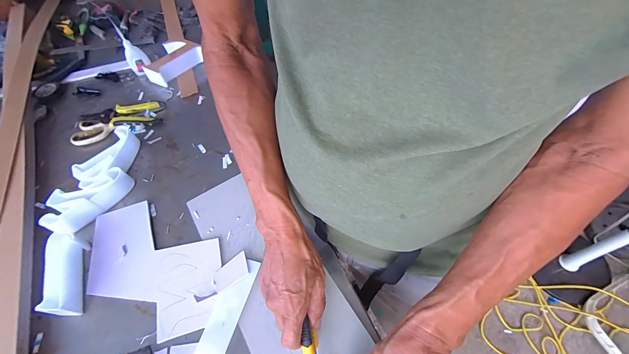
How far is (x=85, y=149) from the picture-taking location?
63.2 cm

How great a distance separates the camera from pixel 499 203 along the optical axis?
30.3 centimetres

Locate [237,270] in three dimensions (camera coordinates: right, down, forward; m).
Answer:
(-0.112, 0.135, 0.434)

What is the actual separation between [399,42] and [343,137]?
0.10m

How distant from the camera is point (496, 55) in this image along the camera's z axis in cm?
16.6

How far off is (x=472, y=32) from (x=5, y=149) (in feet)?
2.60

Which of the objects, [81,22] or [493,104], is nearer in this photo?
[493,104]

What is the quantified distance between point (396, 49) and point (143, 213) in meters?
0.49

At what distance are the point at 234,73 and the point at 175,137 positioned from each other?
32.6cm

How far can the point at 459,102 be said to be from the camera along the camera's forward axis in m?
0.20

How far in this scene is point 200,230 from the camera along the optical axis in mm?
483

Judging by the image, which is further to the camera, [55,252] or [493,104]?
[55,252]

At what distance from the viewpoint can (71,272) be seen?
445 millimetres

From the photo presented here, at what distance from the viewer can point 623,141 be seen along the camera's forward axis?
0.23 m

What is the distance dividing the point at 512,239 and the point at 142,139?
0.65 metres

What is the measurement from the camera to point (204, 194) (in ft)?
1.72

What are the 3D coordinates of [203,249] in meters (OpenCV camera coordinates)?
(-0.171, 0.112, 0.462)

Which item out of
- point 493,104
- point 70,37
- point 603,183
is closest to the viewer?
point 493,104

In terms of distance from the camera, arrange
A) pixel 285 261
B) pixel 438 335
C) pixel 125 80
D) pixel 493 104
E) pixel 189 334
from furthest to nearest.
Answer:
pixel 125 80, pixel 189 334, pixel 285 261, pixel 438 335, pixel 493 104

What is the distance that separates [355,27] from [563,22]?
4.45 inches

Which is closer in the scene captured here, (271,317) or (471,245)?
(471,245)

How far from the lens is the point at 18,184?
0.55m

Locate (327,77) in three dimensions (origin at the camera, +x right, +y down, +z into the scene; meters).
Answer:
(0.011, -0.086, 0.260)
